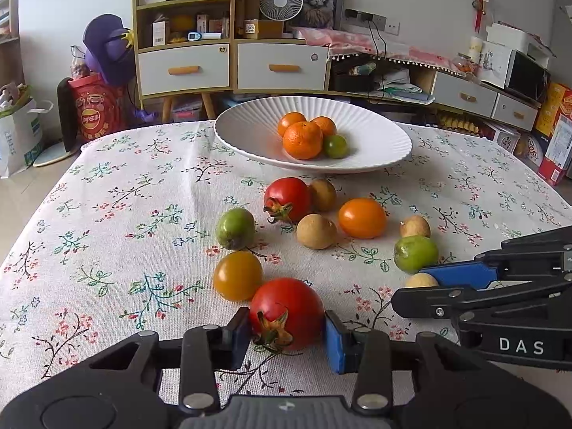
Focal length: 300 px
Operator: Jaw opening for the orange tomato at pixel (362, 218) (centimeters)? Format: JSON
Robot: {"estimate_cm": 4}
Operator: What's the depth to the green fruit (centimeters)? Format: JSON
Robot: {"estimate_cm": 30}
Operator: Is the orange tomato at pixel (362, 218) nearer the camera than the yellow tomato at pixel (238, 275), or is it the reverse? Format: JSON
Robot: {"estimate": "yellow tomato"}
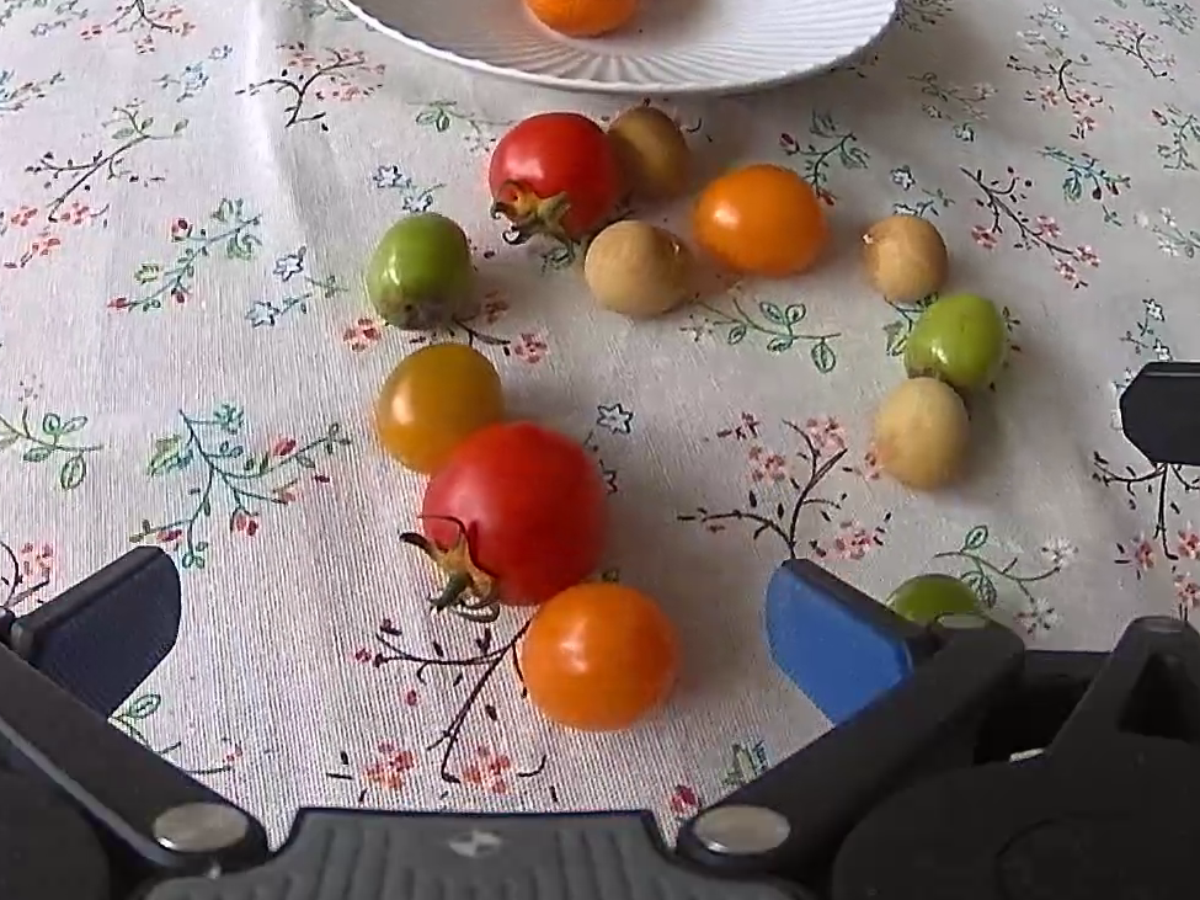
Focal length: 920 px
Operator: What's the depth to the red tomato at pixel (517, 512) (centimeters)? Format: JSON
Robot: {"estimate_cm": 18}
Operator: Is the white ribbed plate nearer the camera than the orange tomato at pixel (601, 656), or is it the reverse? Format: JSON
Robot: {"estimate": "orange tomato"}
